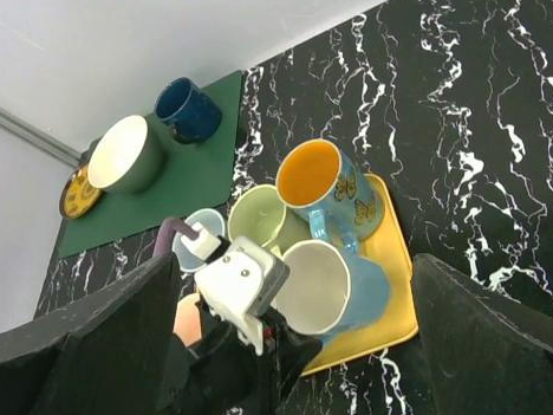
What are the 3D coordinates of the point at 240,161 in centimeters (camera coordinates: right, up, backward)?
(-5.9, 7.6, -76.7)

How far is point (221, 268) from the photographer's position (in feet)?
1.028

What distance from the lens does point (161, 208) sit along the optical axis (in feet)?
2.726

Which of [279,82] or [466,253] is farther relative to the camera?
[279,82]

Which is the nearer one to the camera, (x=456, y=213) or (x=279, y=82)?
(x=456, y=213)

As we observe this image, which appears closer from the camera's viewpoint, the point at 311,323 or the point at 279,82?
the point at 311,323

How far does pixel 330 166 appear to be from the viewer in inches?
21.12

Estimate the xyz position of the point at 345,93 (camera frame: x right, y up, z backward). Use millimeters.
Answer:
(105, 172, -697)

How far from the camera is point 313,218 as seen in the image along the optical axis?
48.6 cm

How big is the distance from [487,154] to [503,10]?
0.735 feet

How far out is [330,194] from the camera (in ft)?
1.564

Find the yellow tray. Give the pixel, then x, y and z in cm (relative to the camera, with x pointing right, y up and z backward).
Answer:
(372, 348), at (10.3, -15.1, -49.2)

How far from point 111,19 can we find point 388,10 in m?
0.468

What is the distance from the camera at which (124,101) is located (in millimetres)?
981

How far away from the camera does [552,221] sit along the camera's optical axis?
1.463ft

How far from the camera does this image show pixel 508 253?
0.457 m

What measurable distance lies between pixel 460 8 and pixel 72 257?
2.688 ft

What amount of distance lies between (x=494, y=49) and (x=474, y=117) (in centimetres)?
10.5
